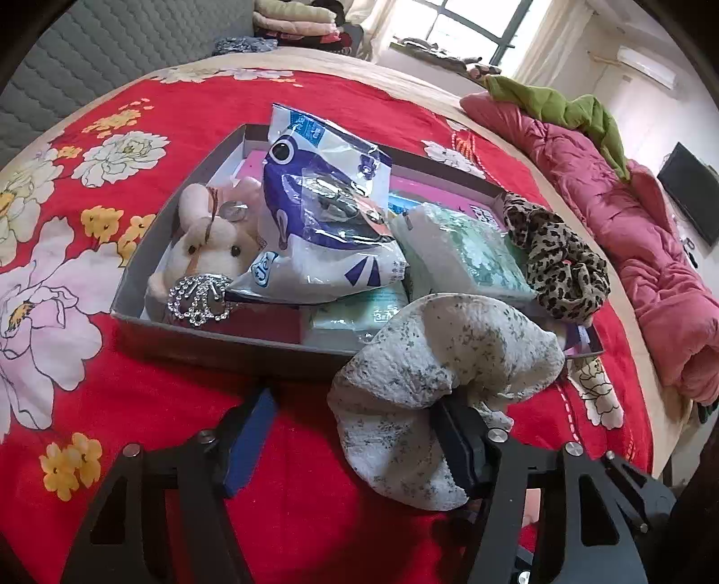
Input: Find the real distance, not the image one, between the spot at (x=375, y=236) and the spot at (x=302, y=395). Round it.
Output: Estimated: 7cm.
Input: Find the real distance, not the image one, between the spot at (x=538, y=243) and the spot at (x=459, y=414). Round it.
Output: Estimated: 12cm.
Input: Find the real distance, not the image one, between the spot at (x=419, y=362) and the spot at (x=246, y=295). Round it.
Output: Estimated: 6cm.
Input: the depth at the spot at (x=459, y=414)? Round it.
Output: 9cm, roughly.
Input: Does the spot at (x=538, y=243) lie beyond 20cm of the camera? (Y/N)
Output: N
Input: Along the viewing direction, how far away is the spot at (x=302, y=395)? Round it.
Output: The spot at (x=302, y=395) sits about 11cm away.
